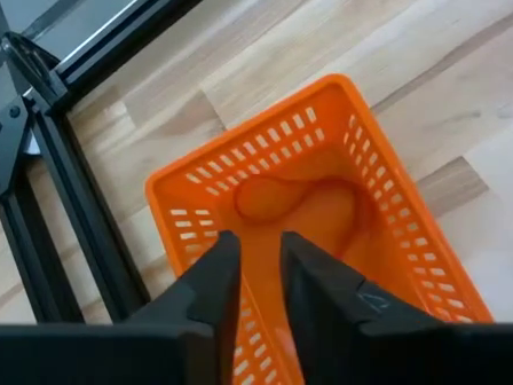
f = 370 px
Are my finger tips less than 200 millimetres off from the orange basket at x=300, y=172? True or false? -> true
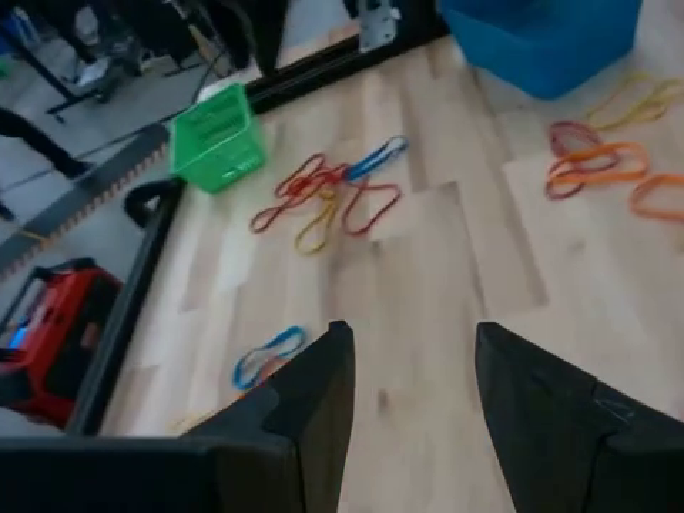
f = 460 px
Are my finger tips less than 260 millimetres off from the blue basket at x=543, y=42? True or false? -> false
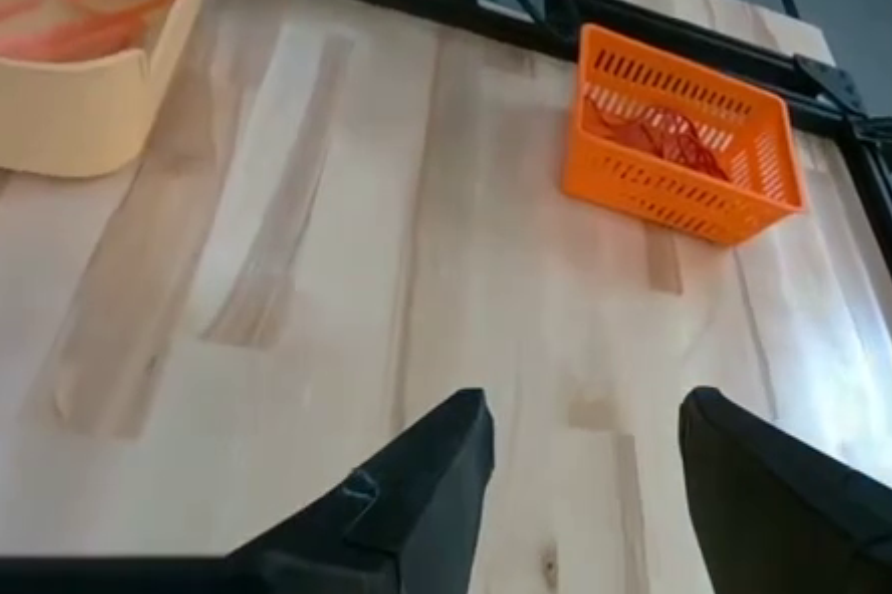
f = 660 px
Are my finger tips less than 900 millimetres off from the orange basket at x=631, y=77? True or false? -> true
